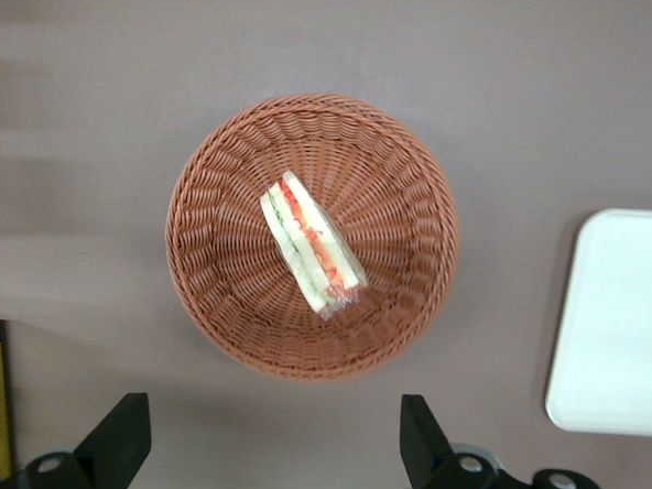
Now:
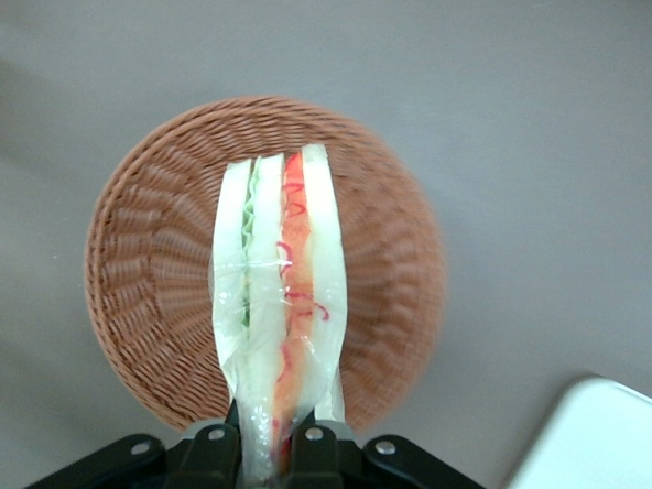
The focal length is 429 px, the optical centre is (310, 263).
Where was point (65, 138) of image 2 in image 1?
[114, 198]
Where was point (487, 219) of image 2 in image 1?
[463, 125]
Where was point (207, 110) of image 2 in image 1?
[220, 131]
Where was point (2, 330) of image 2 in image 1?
[127, 365]
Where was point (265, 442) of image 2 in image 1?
moved
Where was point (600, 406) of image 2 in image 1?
[608, 234]
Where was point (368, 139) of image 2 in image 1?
[349, 102]
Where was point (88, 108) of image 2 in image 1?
[122, 168]
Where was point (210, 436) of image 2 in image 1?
on the gripper
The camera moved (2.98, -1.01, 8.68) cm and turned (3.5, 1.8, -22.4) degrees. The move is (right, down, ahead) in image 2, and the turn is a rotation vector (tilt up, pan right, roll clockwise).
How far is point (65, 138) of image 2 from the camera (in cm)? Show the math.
In image 1: (114, 198)
Lens distortion: small
With the camera's turn undone = (114, 198) rotated by (-3.5, -1.8, 22.4) degrees = (135, 151)
Shift in x = 135 − 65 = 70 px
Pixels from centre = 135 − 310 = -175 px
Depth = (focal length × move right − pixels from centre × move ahead) / shift = (429 × 2.98 − (-175) × 8.68) / 70 = (1278.42 − (-1519)) / 70 = 2797.42 / 70 = 40.0 cm
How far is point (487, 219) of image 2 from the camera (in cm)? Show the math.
In image 1: (463, 125)
Lens distortion: small
With the camera's turn undone = (463, 125) rotated by (-3.5, -1.8, 22.4) degrees = (481, 218)
Shift in x = 481 − 487 = -6 px, too small to triangulate
Depth ≈ 37.5 cm
